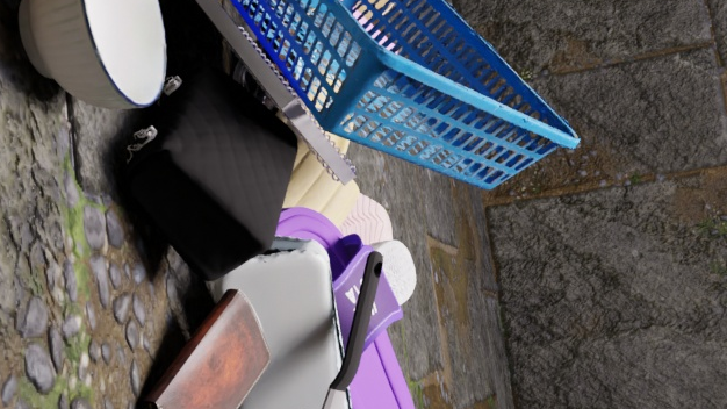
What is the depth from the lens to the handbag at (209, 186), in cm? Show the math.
Opposite edges: (150, 111), (274, 236)
Actual size parallel to the image plane ≈ 13.6 cm
Size in pixels = sqrt((274 - 150)^2 + (236 - 111)^2) = 176 px
Focal length ≈ 1070 px
Depth = focal length * actual size / size in pixels = 1070 * 13.6 / 176 = 82.7 cm
